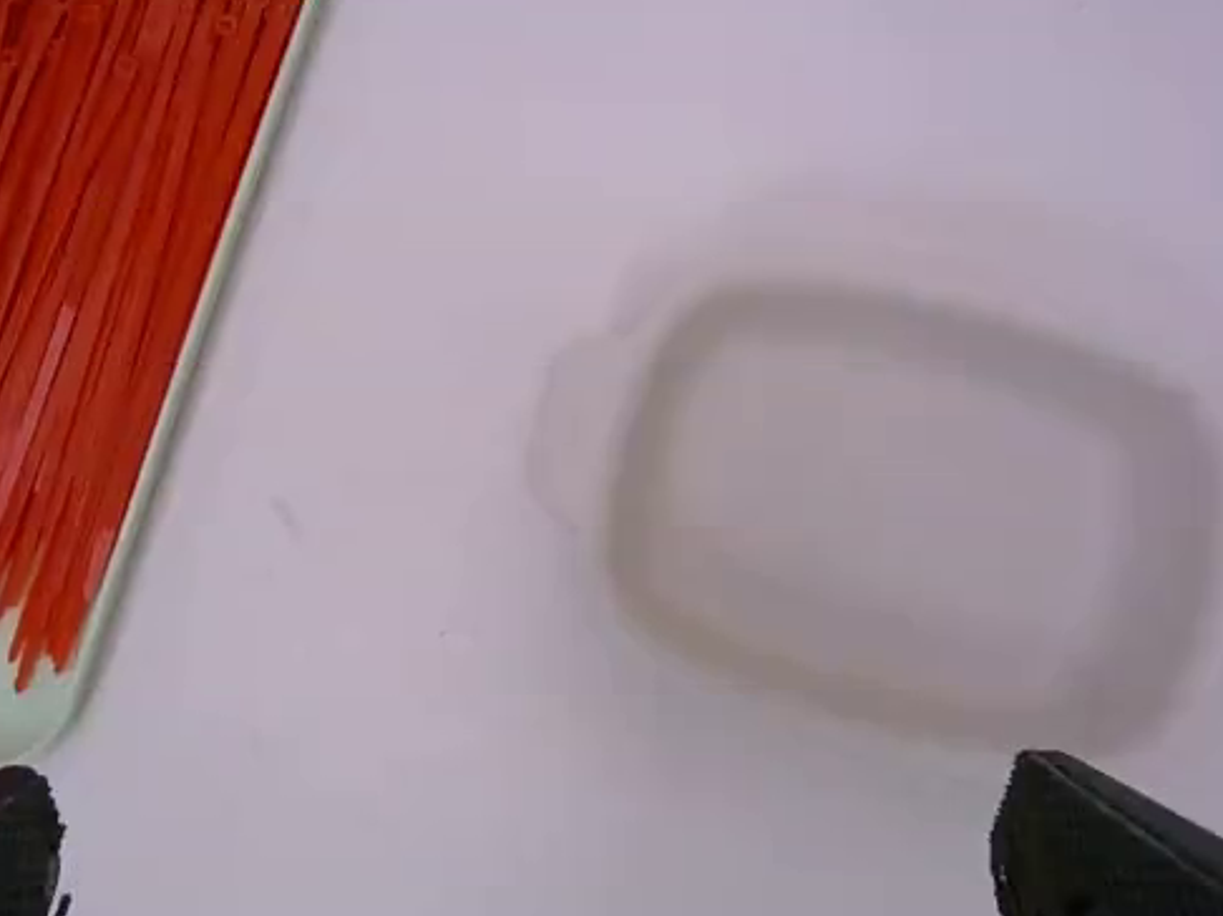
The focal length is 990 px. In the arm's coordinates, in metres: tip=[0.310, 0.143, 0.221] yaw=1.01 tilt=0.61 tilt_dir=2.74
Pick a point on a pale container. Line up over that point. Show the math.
Pale container: at (899, 509)
Going straight down, the gripper lands at: (615, 658)
Offset right in the picture ≈ 0.099 m
Offset up in the picture ≈ 0.051 m
Picture right, in the arm's axes = (cos(yaw), sin(yaw)) = (cos(1.01), sin(1.01)) = (0.532, 0.847)
Picture up, in the arm's axes = (-sin(yaw), cos(yaw)) = (-0.847, 0.532)
Move = offset right × picture right + offset up × picture up = 0.099 × (0.532, 0.847) + 0.051 × (-0.847, 0.532) = (0.009, 0.111) m
New position = tip + move = (0.310, 0.143) + (0.009, 0.111) = (0.319, 0.254) m
Distance to move = √(0.009² + 0.111²) = 0.111 m
Lined up before the move (within 0.02 m)? 0.111 ≥ 0.02, so no
